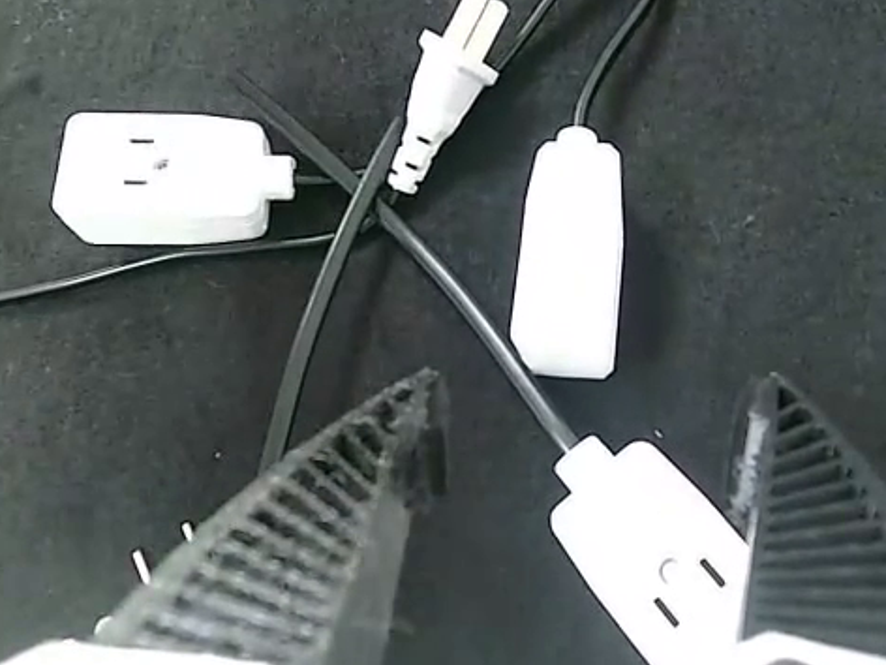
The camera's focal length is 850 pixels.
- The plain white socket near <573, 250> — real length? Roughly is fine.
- 6 cm.
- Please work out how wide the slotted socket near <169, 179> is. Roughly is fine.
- Close to 3 cm.
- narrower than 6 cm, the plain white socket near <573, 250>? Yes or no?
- yes
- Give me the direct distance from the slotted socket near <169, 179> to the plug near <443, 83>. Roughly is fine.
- That's roughly 7 cm.
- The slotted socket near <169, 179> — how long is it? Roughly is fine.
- About 6 cm, I think.
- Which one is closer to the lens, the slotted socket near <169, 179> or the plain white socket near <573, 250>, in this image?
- That's the plain white socket.
